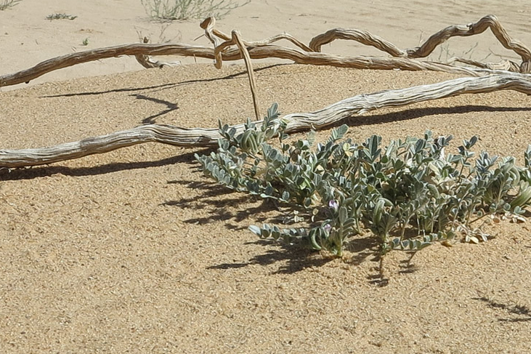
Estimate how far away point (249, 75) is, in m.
3.070
